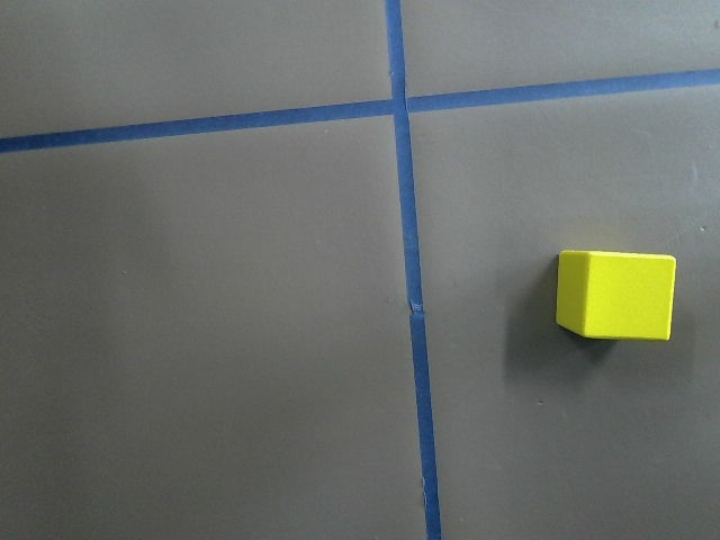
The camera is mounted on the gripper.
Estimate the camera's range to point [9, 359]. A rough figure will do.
Point [9, 359] sits about 14 inches away.
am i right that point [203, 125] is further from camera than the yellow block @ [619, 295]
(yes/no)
yes
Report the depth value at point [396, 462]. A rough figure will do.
About 14 inches.
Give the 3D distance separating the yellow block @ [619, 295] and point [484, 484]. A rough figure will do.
Around 6 inches, point to point.
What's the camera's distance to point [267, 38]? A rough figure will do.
Roughly 14 inches from the viewpoint.
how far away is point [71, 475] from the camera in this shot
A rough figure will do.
Roughly 14 inches from the viewpoint.
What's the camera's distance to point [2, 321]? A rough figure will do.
14 inches.
